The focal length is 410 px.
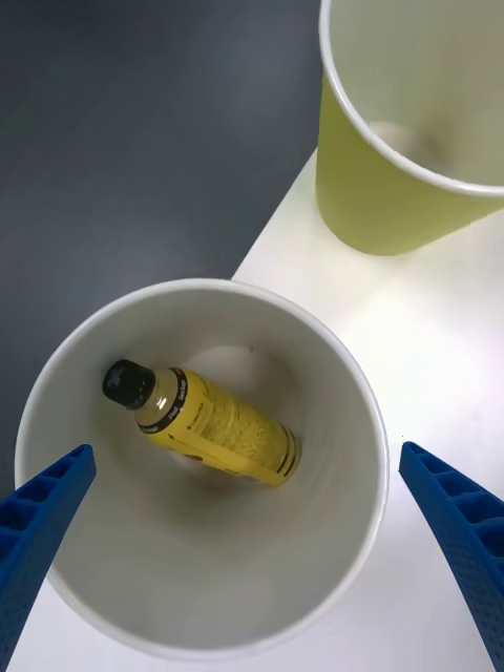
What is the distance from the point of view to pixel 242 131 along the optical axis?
0.974 m

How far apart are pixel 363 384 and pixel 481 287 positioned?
31.2 cm

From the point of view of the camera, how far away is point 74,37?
1.181 m

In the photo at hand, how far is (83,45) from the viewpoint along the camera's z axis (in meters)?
1.166

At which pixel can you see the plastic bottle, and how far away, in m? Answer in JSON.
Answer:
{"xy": [205, 420], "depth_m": 0.312}

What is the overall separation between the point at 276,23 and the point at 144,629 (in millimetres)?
1235

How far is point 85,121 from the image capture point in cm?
110.2

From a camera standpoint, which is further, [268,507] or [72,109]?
[72,109]

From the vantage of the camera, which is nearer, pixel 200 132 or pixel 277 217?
pixel 277 217

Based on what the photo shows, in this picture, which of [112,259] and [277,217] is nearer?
[277,217]

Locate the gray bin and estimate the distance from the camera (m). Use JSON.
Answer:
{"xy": [198, 588], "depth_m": 0.272}

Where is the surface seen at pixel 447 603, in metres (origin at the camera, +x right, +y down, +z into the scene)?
(0.209, 0.280, 0.432)

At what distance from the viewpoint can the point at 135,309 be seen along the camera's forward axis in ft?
0.797

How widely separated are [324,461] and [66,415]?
0.660ft

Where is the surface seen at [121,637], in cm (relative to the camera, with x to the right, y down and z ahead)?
(-6.9, 16.1, 22.0)

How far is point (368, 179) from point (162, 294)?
6.44 inches

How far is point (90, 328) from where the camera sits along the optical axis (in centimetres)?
23.2

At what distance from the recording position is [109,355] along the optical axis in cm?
28.1

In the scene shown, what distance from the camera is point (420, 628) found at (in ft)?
1.413
